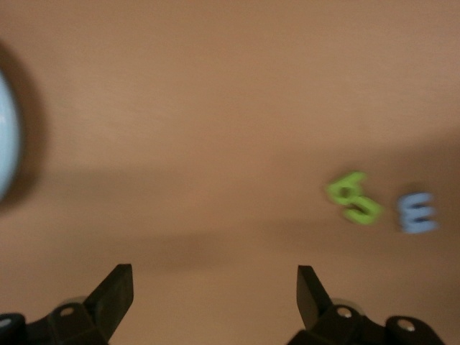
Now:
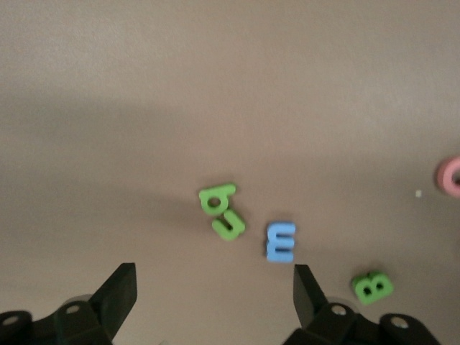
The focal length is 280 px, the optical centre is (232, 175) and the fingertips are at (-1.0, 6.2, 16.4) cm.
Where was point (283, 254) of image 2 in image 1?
[424, 224]
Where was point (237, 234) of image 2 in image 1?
[374, 216]
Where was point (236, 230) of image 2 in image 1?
[372, 212]
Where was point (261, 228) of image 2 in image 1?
[398, 204]
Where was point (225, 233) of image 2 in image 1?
[361, 218]
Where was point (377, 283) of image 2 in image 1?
out of view
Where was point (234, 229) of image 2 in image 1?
[370, 212]
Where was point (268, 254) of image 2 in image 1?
[408, 227]
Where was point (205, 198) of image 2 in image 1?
[335, 190]
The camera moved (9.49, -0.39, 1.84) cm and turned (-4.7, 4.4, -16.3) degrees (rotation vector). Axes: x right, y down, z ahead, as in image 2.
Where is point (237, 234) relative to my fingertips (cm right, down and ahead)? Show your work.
Same point in image 1: (374, 216)
Lens distortion: small
Corrected for the turn = (374, 216) rotated by (4.7, -4.4, 16.3) degrees = (333, 225)
Disparity in x = 333 - 237 = 96 px
Pixels from centre = 333 - 232 = 101 px
Depth = (focal length * move right - pixels from centre * move ahead) / disparity = (280 * 9.49 - 101 * 1.84) / 96 = (2657.2 - 185.84) / 96 = 2471.36 / 96 = 25.7 cm
Right of the camera = (x - centre x) * depth / focal length = (237 - 232) * 25.7 / 280 = 0.5 cm
Down from the camera = (y - centre y) * depth / focal length = (234 - 175) * 25.7 / 280 = 5.4 cm
Offset = (right, down, depth) - fingertips = (0.5, 5.4, 25.7) - (-1.0, 6.2, 16.4) = (1.5, -0.8, 9.3) cm
Is that point where the fingertips would close? no
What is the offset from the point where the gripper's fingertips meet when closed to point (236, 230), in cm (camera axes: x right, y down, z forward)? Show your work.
Same point in image 1: (372, 212)
Lens distortion: small
Corrected for the turn = (372, 212) rotated by (4.7, -4.4, 16.3) degrees = (333, 221)
Disparity in x = 333 - 236 = 97 px
Pixels from centre = 333 - 232 = 101 px
Depth = (focal length * move right - pixels from centre * move ahead) / disparity = (280 * 9.49 - 101 * 1.84) / 97 = (2657.2 - 185.84) / 97 = 2471.36 / 97 = 25.5 cm
Right of the camera = (x - centre x) * depth / focal length = (236 - 232) * 25.5 / 280 = 0.4 cm
Down from the camera = (y - centre y) * depth / focal length = (230 - 175) * 25.5 / 280 = 5.0 cm
Offset = (right, down, depth) - fingertips = (0.4, 5.0, 25.5) - (-1.0, 6.2, 16.4) = (1.4, -1.2, 9.1) cm
Is that point where the fingertips would close? no
